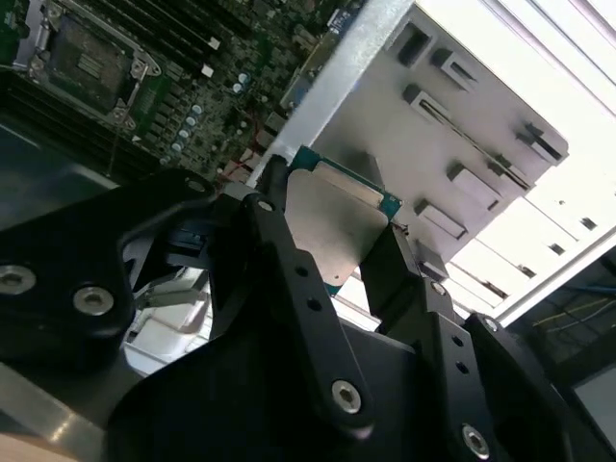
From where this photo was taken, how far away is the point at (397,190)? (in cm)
Approximately 37.9 centimetres.
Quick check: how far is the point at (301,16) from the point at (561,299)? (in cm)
Approximately 156.0 centimetres.
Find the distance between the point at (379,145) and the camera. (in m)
Approximately 0.357 metres.
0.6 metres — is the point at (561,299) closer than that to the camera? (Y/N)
N.
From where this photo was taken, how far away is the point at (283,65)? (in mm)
Approximately 317 millimetres.
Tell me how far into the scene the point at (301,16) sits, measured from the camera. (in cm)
Approximately 29.7 centimetres.
